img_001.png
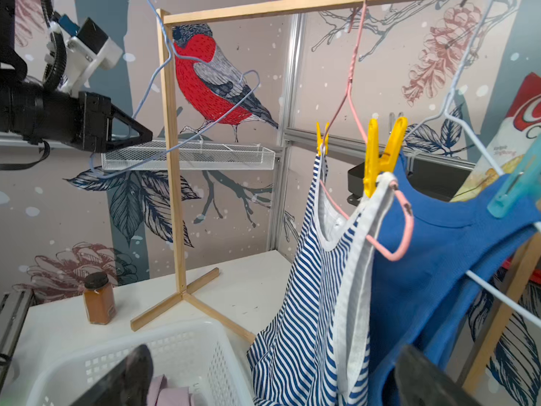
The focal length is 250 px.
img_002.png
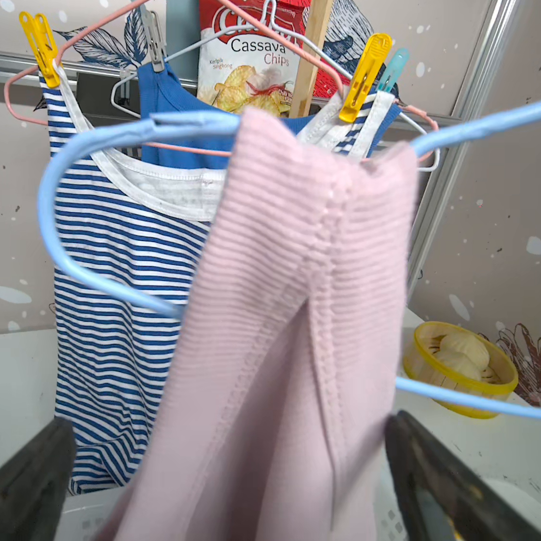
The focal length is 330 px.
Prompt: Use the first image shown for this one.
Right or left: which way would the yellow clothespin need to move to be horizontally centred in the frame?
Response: left

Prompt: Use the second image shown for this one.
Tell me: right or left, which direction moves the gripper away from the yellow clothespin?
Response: left

